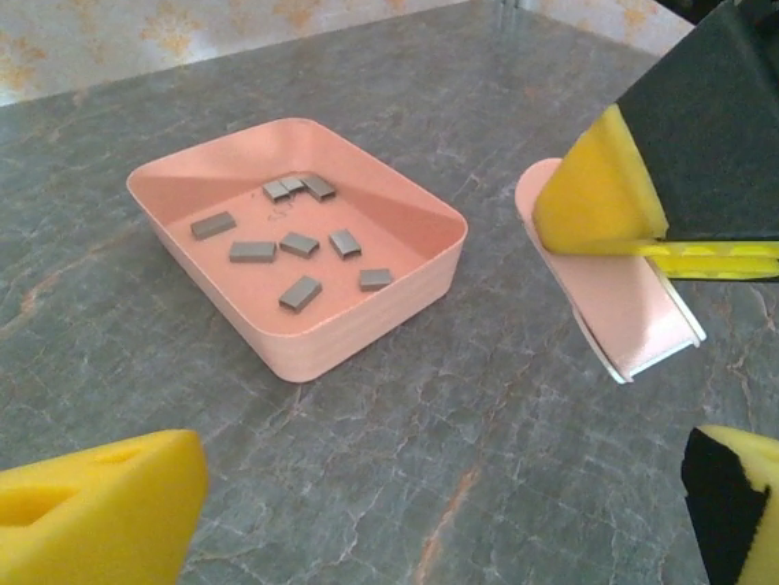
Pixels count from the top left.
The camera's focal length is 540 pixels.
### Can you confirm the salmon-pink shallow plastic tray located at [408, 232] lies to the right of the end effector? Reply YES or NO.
NO.

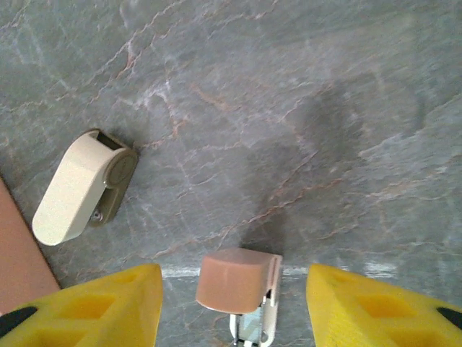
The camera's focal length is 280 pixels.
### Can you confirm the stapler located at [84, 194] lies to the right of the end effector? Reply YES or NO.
NO.

